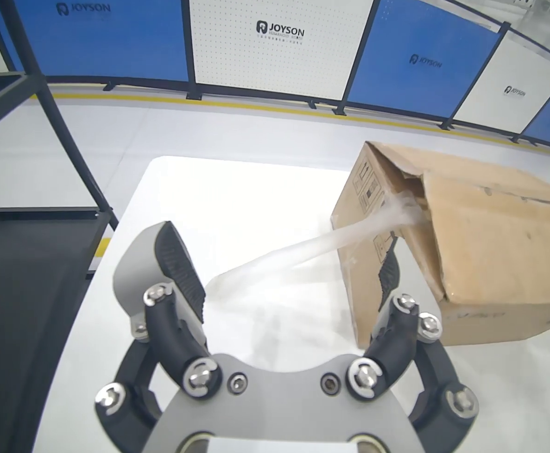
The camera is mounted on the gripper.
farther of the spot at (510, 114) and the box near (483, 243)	the spot at (510, 114)
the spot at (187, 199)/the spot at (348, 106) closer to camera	the spot at (187, 199)
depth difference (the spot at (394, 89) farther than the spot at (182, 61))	0.38 meters
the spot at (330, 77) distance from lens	2.14 meters
